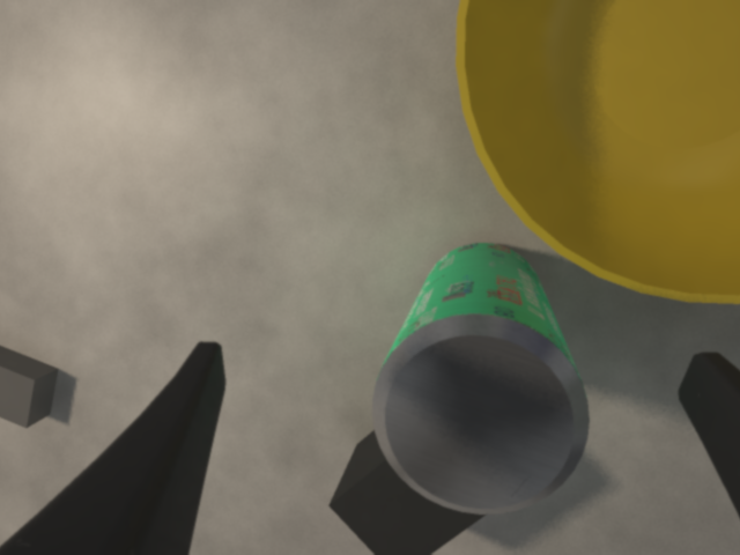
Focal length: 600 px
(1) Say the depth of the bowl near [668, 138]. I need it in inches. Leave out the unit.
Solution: 9.6
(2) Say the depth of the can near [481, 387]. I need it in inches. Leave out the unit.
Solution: 5.6
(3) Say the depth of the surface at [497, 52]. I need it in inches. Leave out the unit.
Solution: 8.8
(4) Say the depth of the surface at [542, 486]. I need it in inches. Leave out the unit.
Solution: 5.7
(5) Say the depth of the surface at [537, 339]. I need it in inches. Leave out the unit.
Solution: 5.6
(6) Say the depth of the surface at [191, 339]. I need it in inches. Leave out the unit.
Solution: 12.1
